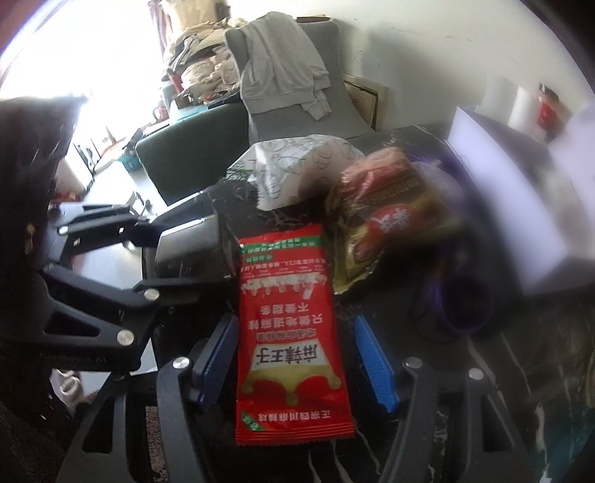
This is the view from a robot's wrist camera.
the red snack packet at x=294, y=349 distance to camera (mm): 112
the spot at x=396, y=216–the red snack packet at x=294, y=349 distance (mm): 91
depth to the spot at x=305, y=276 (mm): 136
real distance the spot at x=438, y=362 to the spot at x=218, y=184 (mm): 241
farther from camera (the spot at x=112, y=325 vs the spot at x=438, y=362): spot at x=438, y=362
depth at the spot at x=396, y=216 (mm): 117
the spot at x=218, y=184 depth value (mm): 216
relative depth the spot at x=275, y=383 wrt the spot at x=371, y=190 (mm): -23
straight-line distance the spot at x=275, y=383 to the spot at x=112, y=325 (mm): 81
